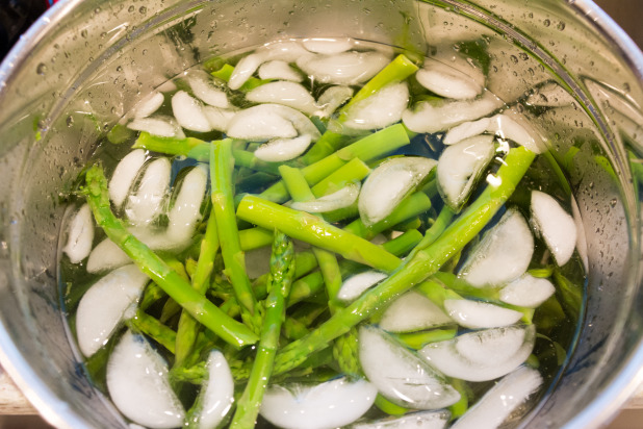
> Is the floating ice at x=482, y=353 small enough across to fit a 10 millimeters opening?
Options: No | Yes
No
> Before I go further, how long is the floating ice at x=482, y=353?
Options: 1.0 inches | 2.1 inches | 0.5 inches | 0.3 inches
2.1 inches
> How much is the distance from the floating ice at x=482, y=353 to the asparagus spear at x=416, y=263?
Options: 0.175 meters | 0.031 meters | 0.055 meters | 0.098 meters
0.055 meters
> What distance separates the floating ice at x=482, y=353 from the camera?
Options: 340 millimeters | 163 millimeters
340 millimeters
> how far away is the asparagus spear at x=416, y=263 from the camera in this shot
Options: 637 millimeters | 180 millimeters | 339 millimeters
339 millimeters
